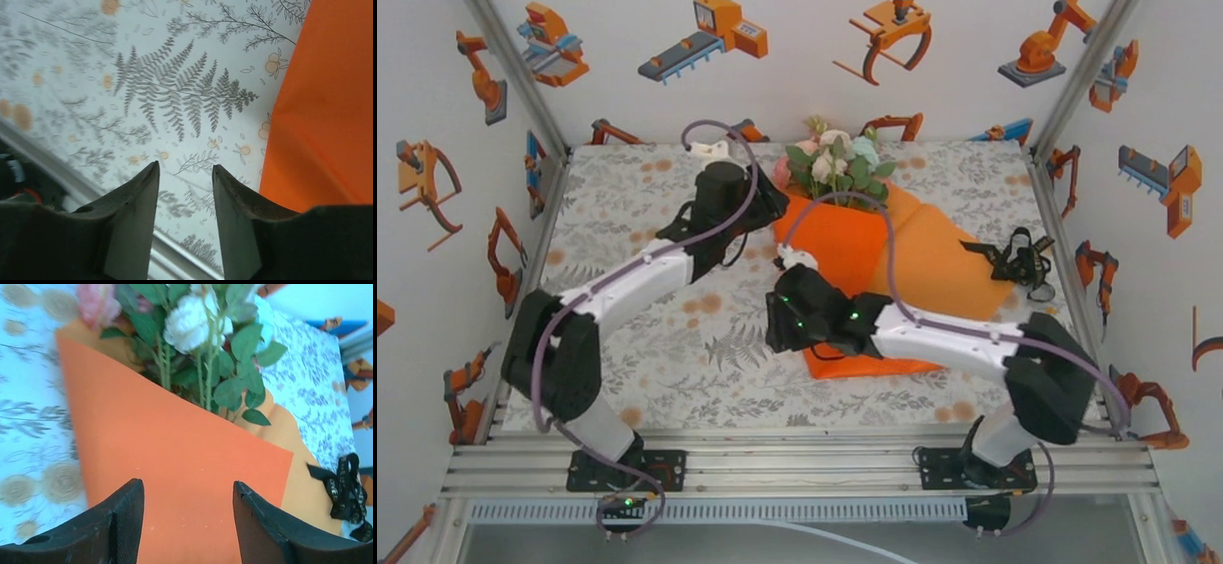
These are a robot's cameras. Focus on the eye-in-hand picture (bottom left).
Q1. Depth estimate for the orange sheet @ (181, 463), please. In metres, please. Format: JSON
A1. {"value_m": 0.300}

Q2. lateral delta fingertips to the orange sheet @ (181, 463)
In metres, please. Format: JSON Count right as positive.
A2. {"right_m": -0.007}

